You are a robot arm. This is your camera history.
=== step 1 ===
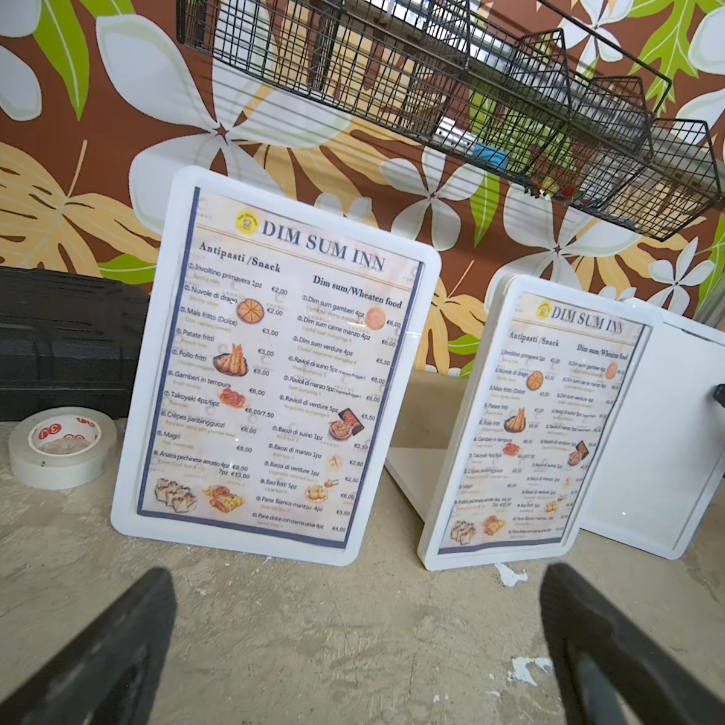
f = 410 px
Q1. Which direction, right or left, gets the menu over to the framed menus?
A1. left

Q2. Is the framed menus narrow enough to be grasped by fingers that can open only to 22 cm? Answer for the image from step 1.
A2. yes

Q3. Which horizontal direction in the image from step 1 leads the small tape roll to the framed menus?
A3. right

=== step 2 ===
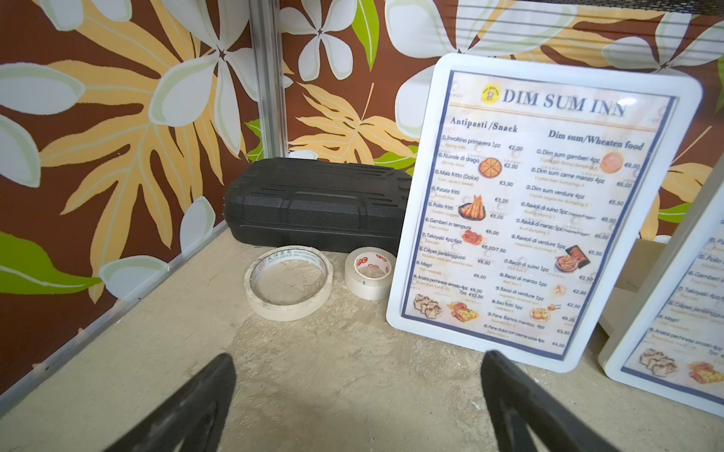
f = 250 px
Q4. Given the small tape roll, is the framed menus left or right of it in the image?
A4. right

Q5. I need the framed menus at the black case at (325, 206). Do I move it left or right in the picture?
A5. left

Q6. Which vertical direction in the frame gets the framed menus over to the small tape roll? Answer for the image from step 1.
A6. down

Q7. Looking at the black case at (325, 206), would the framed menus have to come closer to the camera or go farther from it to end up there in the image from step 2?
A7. farther

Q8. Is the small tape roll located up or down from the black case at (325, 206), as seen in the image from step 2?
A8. down

